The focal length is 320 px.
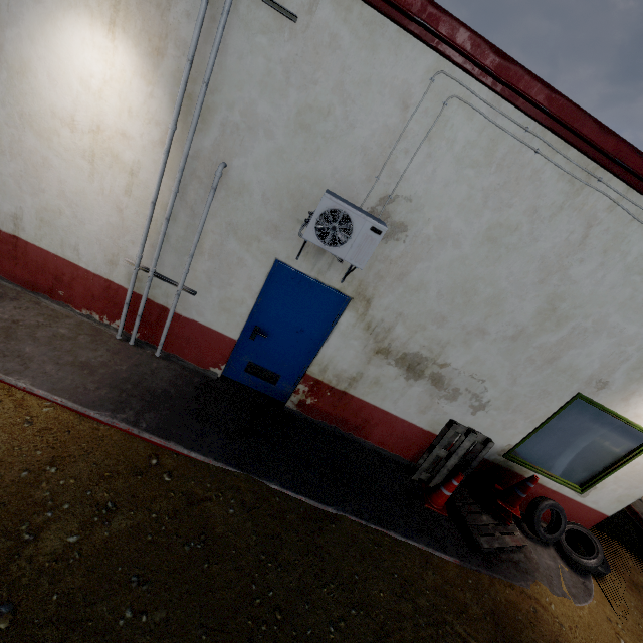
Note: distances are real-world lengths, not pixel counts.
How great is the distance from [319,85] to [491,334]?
366 centimetres

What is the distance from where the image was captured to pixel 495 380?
4727 mm

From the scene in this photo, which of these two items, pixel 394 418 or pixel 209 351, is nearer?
pixel 209 351

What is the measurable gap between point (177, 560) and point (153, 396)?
1.95 m

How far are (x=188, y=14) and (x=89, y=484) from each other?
468cm

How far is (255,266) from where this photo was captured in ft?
13.8

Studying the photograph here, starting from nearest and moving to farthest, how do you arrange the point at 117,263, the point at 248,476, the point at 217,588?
the point at 217,588, the point at 248,476, the point at 117,263

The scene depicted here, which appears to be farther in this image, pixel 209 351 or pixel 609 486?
pixel 609 486

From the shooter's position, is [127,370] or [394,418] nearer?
[127,370]

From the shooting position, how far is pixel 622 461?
5.26 meters

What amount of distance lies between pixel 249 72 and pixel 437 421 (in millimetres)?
5233

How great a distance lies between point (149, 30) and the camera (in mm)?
3176

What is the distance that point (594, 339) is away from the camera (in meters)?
4.32

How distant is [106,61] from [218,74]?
1.17m

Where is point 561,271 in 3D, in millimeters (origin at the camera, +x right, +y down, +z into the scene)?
(2940, -610, 3945)

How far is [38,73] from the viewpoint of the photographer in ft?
11.2

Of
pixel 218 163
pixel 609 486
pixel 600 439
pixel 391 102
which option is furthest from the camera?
pixel 609 486

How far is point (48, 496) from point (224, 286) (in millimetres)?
2778

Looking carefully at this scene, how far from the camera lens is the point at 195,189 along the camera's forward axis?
150 inches

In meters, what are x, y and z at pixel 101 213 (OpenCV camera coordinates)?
(-2.76, -1.36, 4.04)

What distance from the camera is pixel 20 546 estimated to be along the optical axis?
259 cm

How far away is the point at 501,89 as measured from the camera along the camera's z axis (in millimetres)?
3141

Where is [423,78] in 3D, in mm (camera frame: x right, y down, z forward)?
(1012, -2409, 3191)
